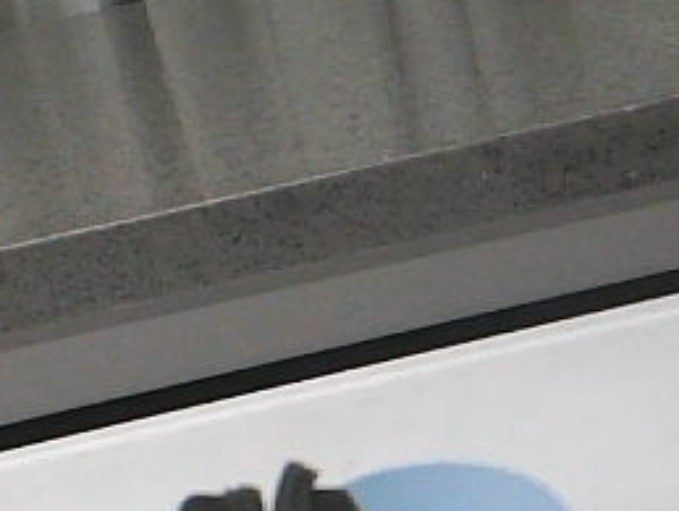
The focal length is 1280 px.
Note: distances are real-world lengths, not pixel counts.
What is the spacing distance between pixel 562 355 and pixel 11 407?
0.25 meters

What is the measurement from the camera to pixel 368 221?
0.57 m

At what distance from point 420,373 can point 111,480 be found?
0.15 metres

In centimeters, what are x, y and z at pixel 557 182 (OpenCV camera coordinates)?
(9.7, -3.3, 58.1)

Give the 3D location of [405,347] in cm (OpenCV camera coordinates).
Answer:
(3.1, 4.4, 61.0)

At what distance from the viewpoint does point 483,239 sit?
0.60m

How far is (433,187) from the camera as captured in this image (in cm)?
57.2

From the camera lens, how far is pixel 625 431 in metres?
0.51

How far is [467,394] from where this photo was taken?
0.56m

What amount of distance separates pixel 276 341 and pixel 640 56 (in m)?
0.23

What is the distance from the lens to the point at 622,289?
2.038 feet

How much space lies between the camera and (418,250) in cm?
59.1

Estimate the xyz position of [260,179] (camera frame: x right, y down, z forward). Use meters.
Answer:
(-0.035, -0.034, 0.572)

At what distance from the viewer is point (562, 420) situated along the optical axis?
52.5cm

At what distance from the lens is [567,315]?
0.62 meters

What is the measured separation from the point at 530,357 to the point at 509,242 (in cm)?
5.7

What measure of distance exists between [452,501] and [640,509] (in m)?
0.13
